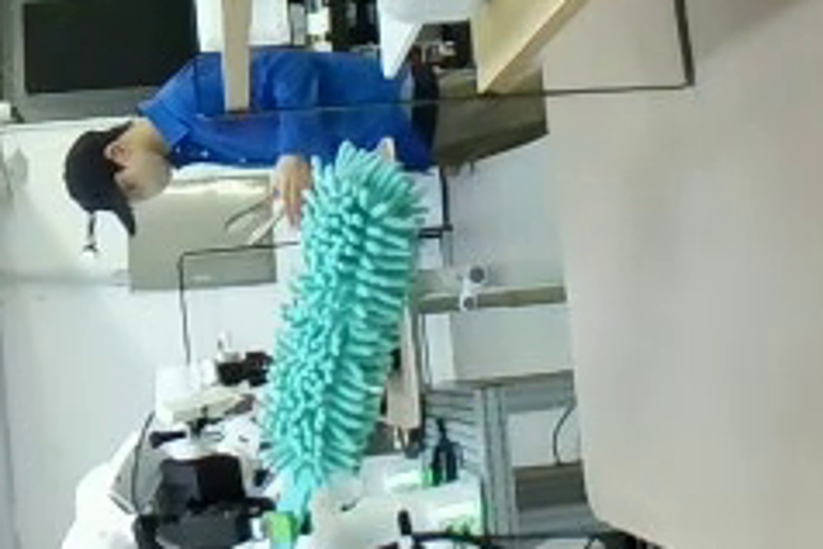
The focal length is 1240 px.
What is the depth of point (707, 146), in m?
0.88
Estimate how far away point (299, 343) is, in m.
0.94
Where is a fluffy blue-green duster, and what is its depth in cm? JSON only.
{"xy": [357, 226], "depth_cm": 89.9}
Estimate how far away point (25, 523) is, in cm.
562.4
